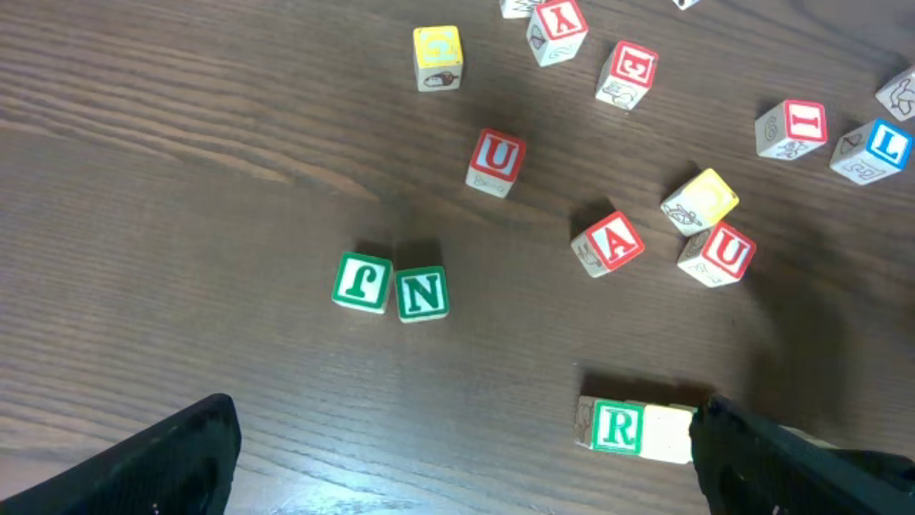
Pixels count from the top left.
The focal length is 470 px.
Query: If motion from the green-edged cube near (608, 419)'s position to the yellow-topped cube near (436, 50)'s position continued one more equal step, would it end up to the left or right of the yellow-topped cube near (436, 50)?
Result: left
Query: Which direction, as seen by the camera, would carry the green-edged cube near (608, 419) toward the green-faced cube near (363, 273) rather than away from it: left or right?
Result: left
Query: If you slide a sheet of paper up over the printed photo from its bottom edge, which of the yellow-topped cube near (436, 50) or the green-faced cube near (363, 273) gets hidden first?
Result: the green-faced cube
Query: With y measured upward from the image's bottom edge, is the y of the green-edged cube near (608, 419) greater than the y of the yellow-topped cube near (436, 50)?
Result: no
